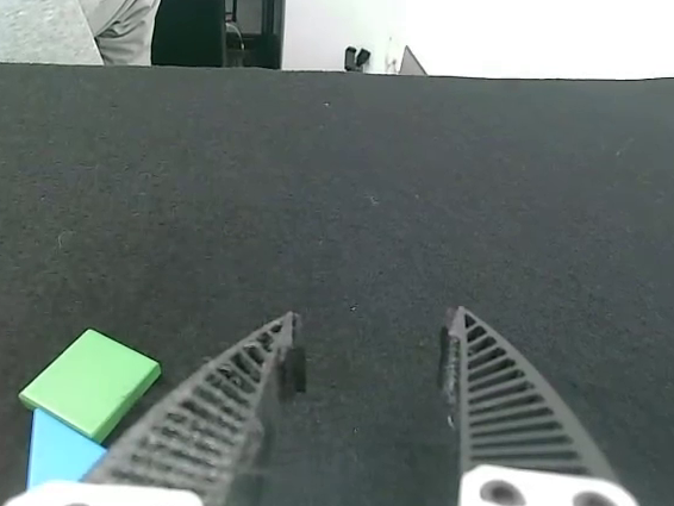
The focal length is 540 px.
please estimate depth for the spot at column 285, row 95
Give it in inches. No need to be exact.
Close to 14 in.
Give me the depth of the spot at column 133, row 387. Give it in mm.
I'd say 196 mm.
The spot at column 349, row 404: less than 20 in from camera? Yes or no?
Yes.
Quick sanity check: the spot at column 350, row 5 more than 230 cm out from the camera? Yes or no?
No.
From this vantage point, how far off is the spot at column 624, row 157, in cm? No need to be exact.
Maybe 32 cm.
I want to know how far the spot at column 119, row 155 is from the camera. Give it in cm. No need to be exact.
29 cm, roughly.
